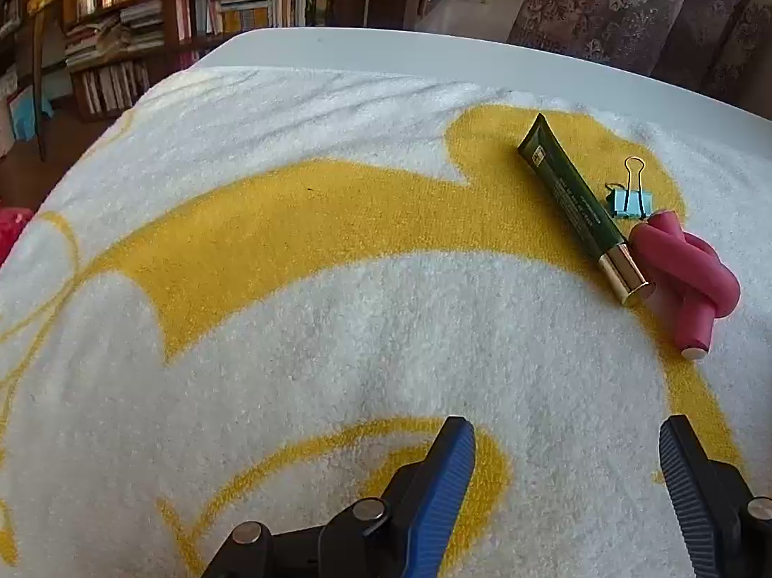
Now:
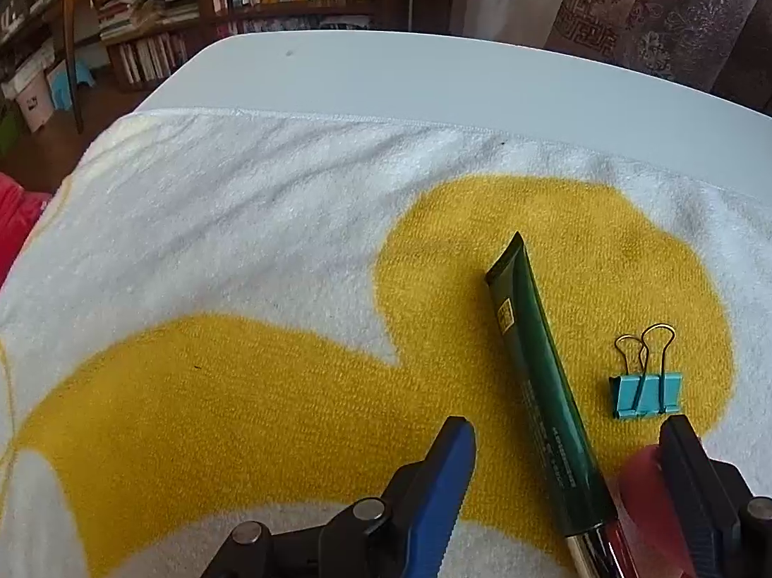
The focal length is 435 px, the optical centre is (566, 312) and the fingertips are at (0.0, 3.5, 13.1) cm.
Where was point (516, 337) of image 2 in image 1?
[546, 165]
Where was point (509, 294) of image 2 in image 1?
[540, 144]
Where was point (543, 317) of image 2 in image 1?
[562, 150]
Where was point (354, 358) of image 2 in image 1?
[439, 182]
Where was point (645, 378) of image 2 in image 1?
[629, 194]
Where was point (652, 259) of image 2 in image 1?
[620, 151]
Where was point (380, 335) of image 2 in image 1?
[454, 172]
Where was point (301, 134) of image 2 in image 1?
[360, 80]
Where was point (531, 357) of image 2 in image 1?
[558, 170]
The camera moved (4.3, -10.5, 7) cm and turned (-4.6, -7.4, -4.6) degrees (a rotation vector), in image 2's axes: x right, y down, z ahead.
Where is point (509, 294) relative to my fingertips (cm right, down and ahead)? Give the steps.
In image 1: (540, 144)
Lens distortion: too large to triangulate
Depth ≈ 14.9 cm
Right of the camera = (x - centre x) × depth / focal length = (509 - 566) × 14.9 / 435 = -2.0 cm
Down from the camera = (y - centre y) × depth / focal length = (294 - 312) × 14.9 / 435 = -0.6 cm
Offset = (right, down, depth) - fingertips = (-2.0, -0.6, 14.9) - (0.0, 3.5, 13.1) = (-2.0, -4.1, 1.8) cm
Would closing now pinch that exact spot? no
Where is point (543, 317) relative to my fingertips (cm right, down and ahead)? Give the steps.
In image 1: (562, 150)
Lens distortion: small
Without the rotation = (562, 150) rotated by (4.6, 7.4, 4.6) degrees = (634, 110)
Shift in y = 110 - 317 = -207 px
Pixels from centre = 110 - 312 = -202 px
Depth = (focal length × move down - pixels from centre × move ahead) / shift = (435 × (-10.5) - (-202) × 7) / (-207) = (-4567.5 - (-1414)) / (-207) = -3153.5 / (-207) = 15.2 cm
Right of the camera = (x - centre x) × depth / focal length = (543 - 566) × 15.2 / 435 = -0.8 cm
Down from the camera = (y - centre y) × depth / focal length = (317 - 312) × 15.2 / 435 = 0.2 cm
Offset = (right, down, depth) - fingertips = (-0.8, 0.2, 15.2) - (0.0, 3.5, 13.1) = (-0.8, -3.3, 2.1) cm
Would closing now pinch that exact spot? no
